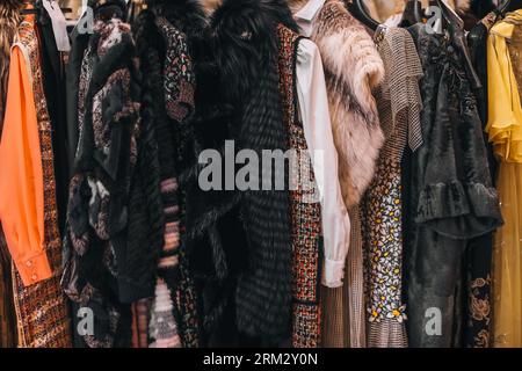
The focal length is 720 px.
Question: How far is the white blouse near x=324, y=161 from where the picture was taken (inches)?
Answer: 67.5 in, roughly.

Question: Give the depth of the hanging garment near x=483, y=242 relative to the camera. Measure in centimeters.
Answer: The depth is 182.8 cm.

